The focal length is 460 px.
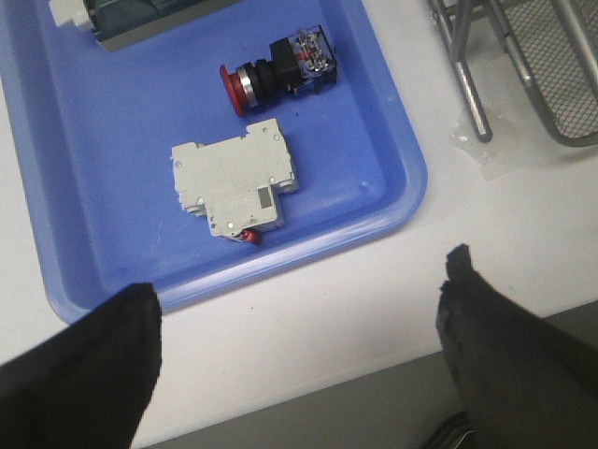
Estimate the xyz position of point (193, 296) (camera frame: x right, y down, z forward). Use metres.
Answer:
(-0.068, 0.060, 0.296)

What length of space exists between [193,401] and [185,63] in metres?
0.247

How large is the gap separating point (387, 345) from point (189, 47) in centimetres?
26.4

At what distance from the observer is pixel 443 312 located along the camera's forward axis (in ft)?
0.356

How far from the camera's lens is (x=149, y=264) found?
33.1cm

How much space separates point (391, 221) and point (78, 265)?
0.216m

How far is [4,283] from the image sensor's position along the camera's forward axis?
1.132ft

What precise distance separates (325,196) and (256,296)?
85mm

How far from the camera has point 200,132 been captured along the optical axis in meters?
0.345

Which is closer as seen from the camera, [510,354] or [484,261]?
[510,354]

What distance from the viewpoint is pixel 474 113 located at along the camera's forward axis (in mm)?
314

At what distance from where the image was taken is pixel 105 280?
0.332 metres

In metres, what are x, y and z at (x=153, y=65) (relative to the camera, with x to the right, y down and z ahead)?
(-0.114, -0.107, 0.359)

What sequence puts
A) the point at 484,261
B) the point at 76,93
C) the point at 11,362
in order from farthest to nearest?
1. the point at 76,93
2. the point at 484,261
3. the point at 11,362

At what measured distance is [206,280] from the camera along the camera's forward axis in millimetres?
297

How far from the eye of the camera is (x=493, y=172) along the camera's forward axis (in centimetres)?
31.8

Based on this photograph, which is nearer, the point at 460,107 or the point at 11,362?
the point at 11,362

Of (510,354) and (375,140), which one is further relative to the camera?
(375,140)

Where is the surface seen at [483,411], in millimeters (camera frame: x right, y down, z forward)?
(36, 41, 92)

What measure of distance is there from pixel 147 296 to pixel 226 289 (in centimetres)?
22.6

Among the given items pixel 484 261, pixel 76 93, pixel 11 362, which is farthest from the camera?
pixel 76 93

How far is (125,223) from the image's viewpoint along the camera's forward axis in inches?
13.31

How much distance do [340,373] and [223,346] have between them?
8.1 centimetres
